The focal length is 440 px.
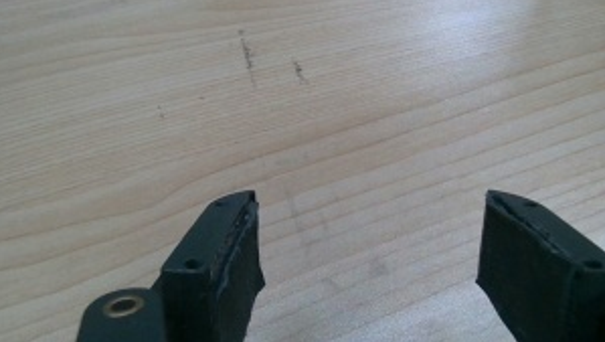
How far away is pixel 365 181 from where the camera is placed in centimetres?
16.3

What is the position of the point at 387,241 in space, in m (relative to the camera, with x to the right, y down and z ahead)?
(0.029, 0.024, 0.148)

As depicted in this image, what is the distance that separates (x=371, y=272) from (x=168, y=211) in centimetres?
7.7

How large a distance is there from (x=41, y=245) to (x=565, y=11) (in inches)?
9.82

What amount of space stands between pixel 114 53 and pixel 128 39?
0.036 feet

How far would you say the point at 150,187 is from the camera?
0.562 ft

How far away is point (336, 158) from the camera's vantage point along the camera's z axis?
0.17m

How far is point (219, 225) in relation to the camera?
0.274 feet

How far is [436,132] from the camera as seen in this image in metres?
0.17

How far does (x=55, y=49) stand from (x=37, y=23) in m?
0.03

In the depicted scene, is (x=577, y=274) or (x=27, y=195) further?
(x=27, y=195)

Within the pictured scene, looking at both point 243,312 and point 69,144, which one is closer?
point 243,312

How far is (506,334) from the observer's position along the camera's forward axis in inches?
4.96

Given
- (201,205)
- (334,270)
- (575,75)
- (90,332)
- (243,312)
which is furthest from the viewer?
(575,75)

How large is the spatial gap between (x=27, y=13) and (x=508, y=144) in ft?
0.83

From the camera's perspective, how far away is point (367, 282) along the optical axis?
0.14 meters

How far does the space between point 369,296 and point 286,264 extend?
3.0 centimetres

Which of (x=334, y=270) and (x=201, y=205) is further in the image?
(x=201, y=205)

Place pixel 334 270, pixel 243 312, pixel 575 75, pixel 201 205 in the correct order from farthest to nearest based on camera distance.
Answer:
pixel 575 75, pixel 201 205, pixel 334 270, pixel 243 312

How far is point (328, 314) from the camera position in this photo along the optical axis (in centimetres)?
13.5

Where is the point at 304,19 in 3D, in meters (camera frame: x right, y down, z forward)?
(0.001, -0.075, 0.223)

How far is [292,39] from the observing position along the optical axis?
215 mm

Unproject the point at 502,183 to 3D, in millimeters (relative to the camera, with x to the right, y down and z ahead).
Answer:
(74, 4, 157)
